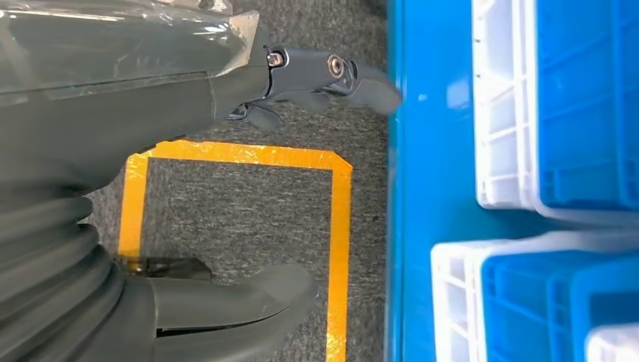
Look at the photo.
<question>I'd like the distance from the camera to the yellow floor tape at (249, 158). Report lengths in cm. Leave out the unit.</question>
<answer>50.2</answer>
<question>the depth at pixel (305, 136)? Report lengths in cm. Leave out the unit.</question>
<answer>51.9</answer>
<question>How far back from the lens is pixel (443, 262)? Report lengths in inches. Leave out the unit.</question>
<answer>12.7</answer>
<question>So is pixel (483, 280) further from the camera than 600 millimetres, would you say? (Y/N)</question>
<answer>N</answer>
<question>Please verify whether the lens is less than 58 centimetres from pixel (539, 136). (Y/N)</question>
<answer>Y</answer>
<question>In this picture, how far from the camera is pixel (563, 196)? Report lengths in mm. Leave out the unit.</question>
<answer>248</answer>
